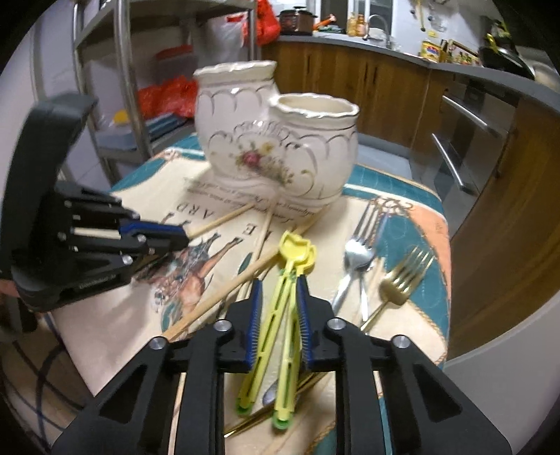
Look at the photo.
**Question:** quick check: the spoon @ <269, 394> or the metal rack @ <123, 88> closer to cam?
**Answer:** the spoon

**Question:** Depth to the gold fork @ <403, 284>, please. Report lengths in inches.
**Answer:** 6.0in

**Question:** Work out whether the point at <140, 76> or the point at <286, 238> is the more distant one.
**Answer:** the point at <140, 76>

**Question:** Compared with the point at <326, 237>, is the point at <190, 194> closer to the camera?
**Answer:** no

